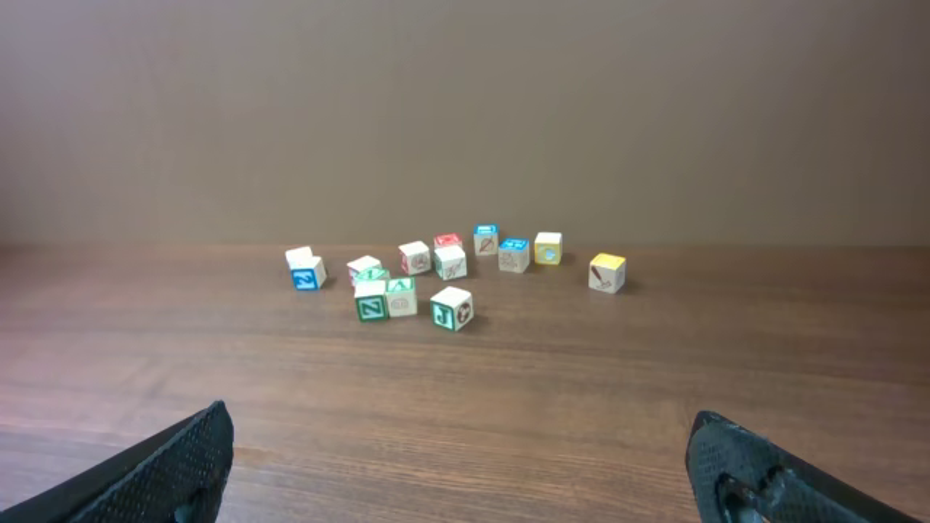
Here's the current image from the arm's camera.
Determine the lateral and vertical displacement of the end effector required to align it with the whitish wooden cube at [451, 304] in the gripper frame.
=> Move 11 mm to the left and 157 mm down.
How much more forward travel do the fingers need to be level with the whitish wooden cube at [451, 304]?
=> Roughly 325 mm.
